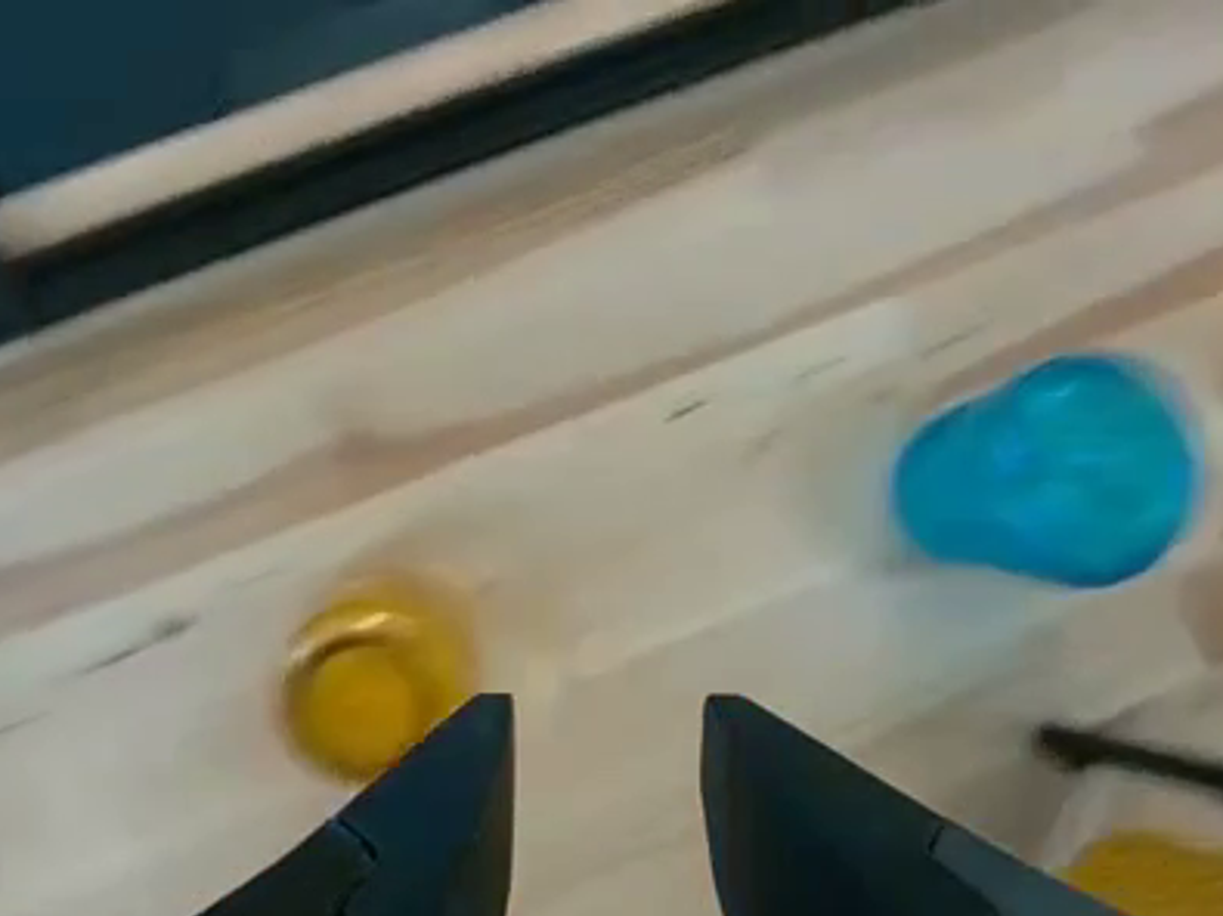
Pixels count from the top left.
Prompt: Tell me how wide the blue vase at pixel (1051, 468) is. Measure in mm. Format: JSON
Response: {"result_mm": 65}

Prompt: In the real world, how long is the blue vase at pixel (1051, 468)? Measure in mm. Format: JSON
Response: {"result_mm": 93}

